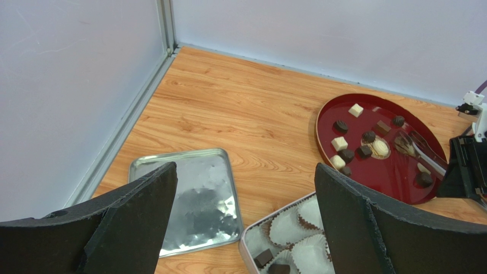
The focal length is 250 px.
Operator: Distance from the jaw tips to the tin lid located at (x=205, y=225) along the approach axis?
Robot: around 7.4 cm
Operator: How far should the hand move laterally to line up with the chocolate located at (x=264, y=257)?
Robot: 2.8 cm right
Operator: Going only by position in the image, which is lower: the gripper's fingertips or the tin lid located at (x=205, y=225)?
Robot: the tin lid located at (x=205, y=225)
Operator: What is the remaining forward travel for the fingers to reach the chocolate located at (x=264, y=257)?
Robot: around 2.3 cm
